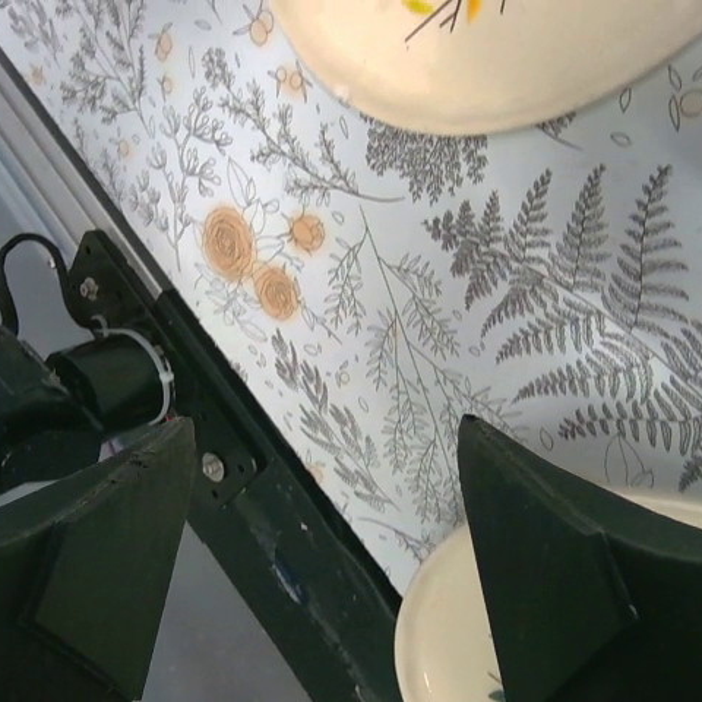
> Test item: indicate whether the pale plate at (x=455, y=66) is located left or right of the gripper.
Right.
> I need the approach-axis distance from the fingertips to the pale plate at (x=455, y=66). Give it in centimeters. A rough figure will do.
About 14 centimeters.
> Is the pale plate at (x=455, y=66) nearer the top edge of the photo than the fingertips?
Yes.
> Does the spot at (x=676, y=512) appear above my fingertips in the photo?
No.
